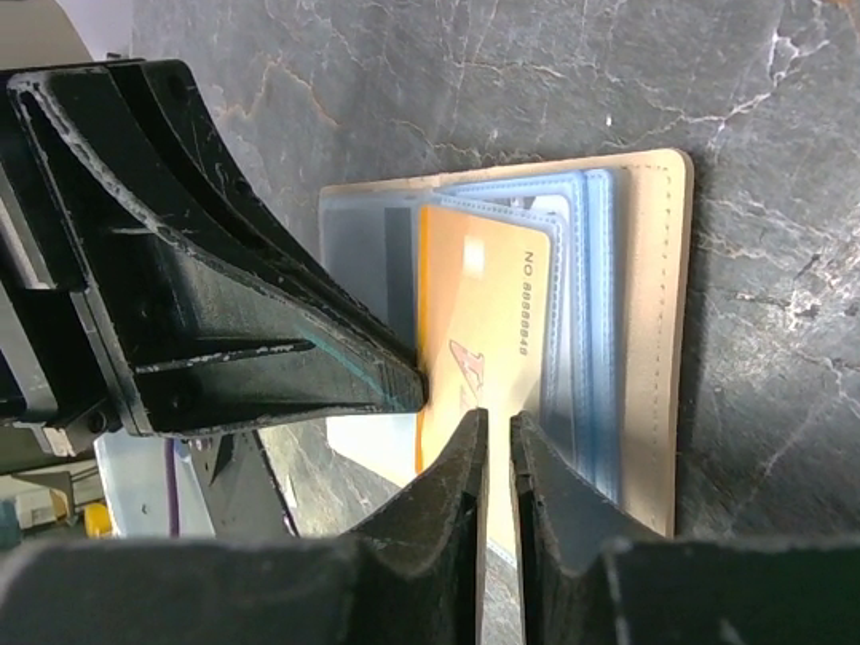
[request] Should the TCP slide left or right to align with the tan cover at (658,219)?
[reply] Right.
[request] how much further forward from the fingertips to the tan cover at (658,219)
[reply] ~1.7 cm.
[request] From the tips of the fingers, how far is it to the card at (484,269)?
[reply] ~3.9 cm.
